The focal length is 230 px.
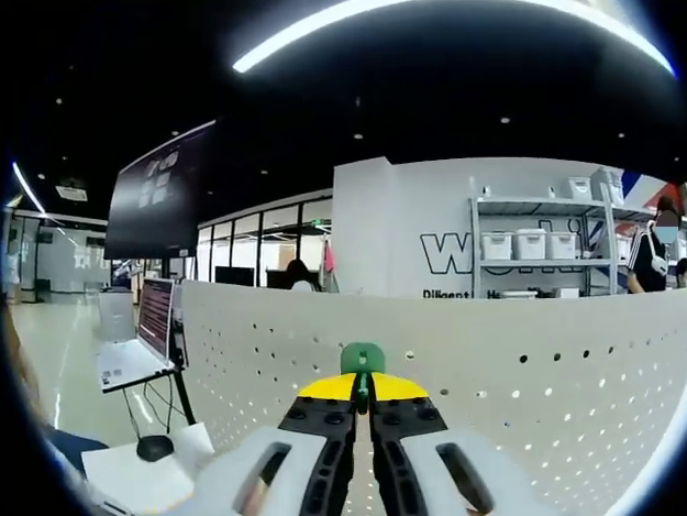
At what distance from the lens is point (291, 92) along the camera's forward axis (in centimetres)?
190.1

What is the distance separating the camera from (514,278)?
1955 millimetres

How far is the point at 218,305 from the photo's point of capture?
256 millimetres

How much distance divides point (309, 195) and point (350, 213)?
131.9cm

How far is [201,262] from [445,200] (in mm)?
5254

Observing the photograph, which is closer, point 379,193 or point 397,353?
point 397,353

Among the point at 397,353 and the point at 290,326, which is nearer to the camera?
the point at 397,353

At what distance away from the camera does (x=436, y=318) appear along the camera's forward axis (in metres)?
0.136

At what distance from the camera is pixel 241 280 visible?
9.317ft

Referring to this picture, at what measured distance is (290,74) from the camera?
1.638 m

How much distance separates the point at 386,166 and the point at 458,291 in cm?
173.1

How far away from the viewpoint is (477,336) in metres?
0.121

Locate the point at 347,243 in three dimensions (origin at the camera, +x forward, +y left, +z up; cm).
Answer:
(280.5, -5.3, 17.2)

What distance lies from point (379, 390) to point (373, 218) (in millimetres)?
2687

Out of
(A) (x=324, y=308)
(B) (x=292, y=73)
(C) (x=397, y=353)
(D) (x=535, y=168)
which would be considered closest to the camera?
(C) (x=397, y=353)

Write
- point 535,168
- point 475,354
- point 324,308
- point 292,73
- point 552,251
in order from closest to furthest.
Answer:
point 475,354 < point 324,308 < point 552,251 < point 292,73 < point 535,168

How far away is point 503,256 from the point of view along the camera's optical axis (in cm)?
161.1

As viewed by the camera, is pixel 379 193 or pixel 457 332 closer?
pixel 457 332

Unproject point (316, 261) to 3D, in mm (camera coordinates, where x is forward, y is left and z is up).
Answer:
(3777, 447, -53)

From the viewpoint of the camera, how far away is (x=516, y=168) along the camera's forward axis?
200.3 cm

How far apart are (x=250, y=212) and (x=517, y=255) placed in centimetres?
463.0

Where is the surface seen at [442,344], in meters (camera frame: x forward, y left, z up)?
(0.132, -0.063, -0.056)

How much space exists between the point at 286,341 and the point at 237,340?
8.0cm
